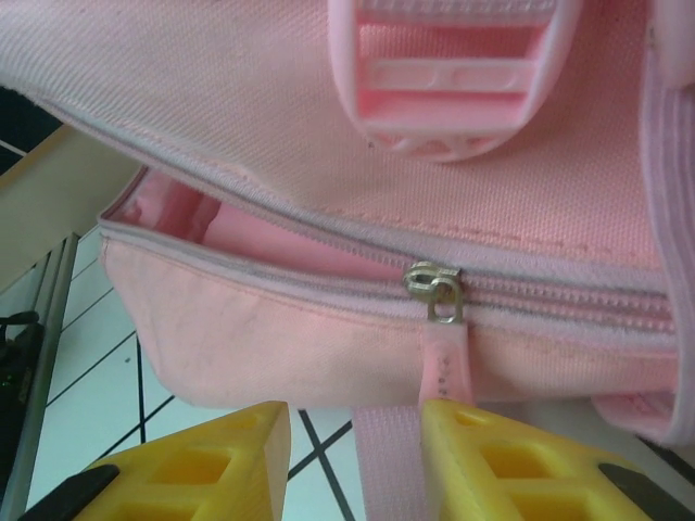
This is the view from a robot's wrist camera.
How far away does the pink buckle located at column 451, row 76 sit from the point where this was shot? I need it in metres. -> 0.069 meters.
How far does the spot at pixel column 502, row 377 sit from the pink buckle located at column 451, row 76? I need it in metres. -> 0.071 meters.
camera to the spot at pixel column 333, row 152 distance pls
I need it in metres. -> 0.089 meters.
